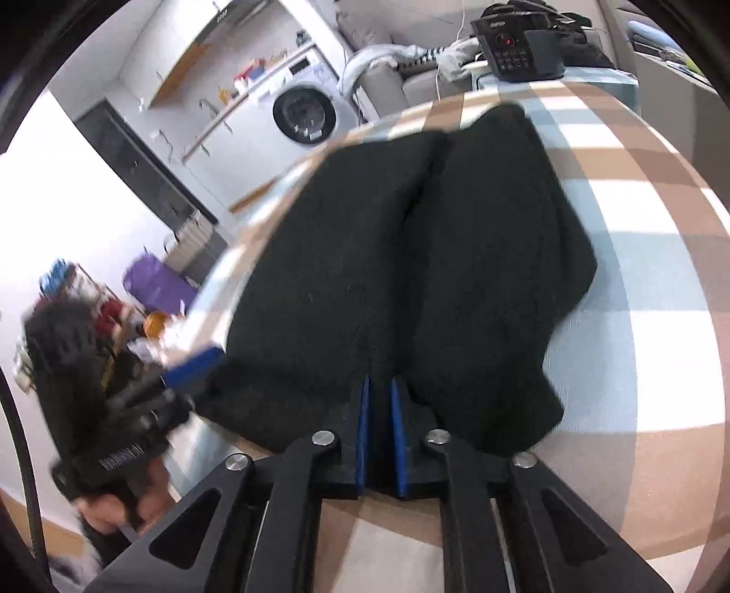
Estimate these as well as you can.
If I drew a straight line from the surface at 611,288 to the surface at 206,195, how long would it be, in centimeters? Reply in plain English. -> In the real scene, the surface at 611,288 and the surface at 206,195 are separated by 347.9 centimeters, point to point.
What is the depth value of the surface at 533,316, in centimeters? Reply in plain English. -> In camera coordinates, the surface at 533,316 has a depth of 11.4 centimeters.
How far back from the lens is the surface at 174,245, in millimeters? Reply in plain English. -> From the viewpoint of this photo, the surface at 174,245 is 1259 millimeters away.
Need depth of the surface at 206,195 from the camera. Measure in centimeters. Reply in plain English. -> The distance from the camera to the surface at 206,195 is 256.5 centimeters.
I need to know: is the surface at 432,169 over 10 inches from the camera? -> no
